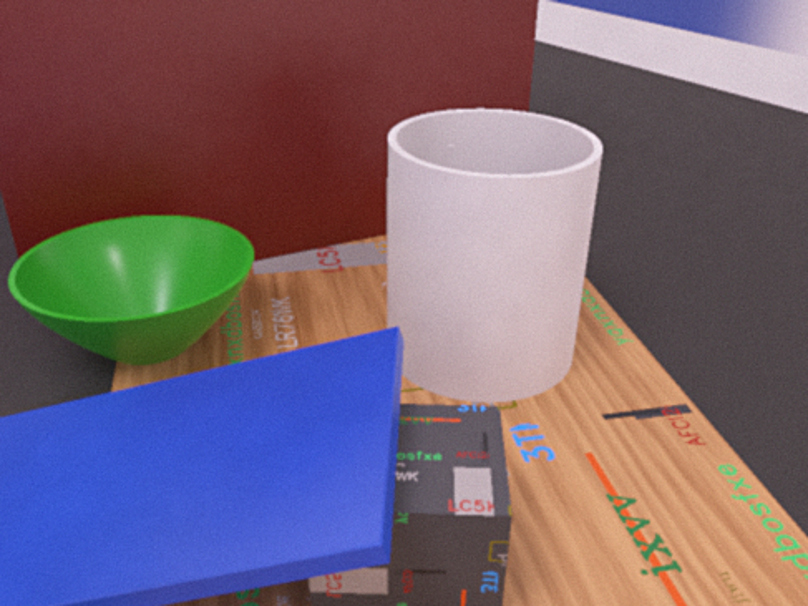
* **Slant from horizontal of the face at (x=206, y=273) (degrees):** 51 deg
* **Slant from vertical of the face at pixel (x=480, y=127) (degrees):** 0 deg
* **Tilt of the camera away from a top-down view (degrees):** 60 deg
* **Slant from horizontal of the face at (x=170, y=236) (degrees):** 60 deg
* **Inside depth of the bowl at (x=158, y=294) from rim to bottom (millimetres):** 36 millimeters
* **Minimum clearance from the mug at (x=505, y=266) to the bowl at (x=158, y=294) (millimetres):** 56 millimeters
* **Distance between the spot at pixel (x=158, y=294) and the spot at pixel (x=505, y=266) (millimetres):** 172 millimeters
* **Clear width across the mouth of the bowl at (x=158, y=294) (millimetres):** 92 millimeters
